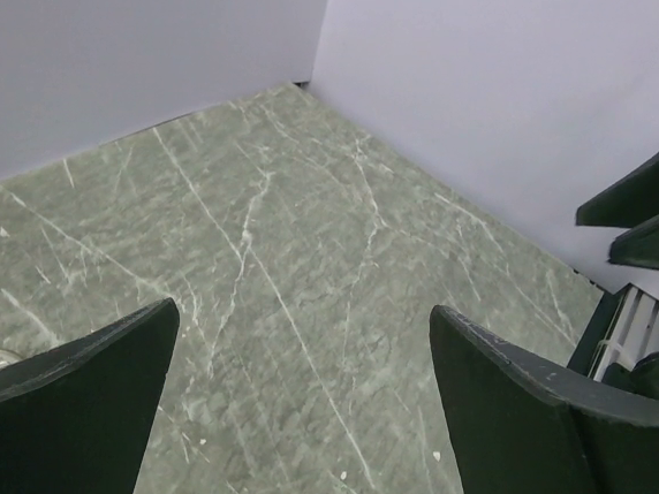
[request] Estimate how far from the lens point column 497, row 352 is.
[1] 34.6 cm [2] 10.1 cm [3] 64.1 cm [4] 18.7 cm
[reply] 2
[request] Estimate how far from the lens point column 567, row 232 is.
[1] 49.8 cm [2] 77.0 cm
[reply] 2
[request] Estimate how far from the lens point column 259, row 311 is.
[1] 19.4 cm [2] 54.6 cm [3] 32.5 cm
[reply] 2
